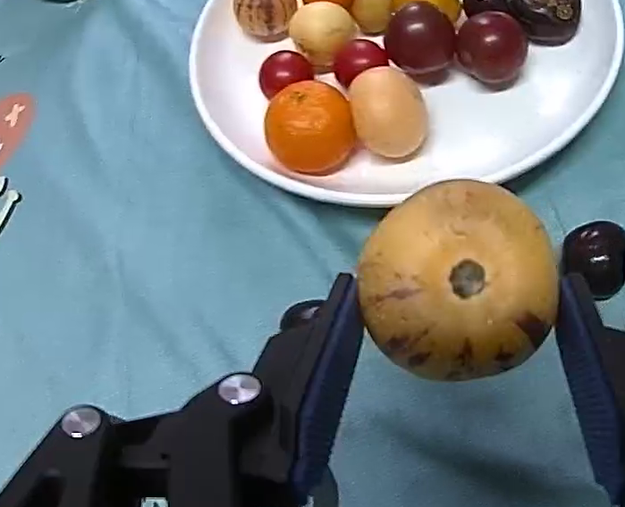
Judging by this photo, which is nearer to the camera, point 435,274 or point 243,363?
point 435,274

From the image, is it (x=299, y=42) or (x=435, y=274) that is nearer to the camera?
(x=435, y=274)

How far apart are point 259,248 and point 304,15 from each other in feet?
0.43

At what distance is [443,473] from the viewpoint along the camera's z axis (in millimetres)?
216

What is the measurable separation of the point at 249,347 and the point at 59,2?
0.36 meters

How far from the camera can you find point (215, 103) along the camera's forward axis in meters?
0.30

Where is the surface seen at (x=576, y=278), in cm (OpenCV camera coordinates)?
(5.6, 0.7, 11.0)

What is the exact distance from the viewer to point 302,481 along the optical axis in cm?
7.8

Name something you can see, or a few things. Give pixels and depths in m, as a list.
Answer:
- large tan spotted fruit [458, 278]: 0.109 m
- white plate [574, 107]: 0.251 m
- round table [100, 259]: 0.296 m

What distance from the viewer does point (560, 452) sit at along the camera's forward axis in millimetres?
206

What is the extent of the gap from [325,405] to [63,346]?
0.24 m

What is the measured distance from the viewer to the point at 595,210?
0.24 meters

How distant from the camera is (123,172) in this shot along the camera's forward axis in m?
0.32

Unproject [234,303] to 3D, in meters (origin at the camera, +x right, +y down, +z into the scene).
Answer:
(-0.039, 0.025, 0.269)

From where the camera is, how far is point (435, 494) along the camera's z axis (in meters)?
0.21

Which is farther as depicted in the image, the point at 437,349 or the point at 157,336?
the point at 157,336

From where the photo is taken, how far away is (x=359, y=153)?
282 mm

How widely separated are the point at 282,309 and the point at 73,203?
15.3 centimetres
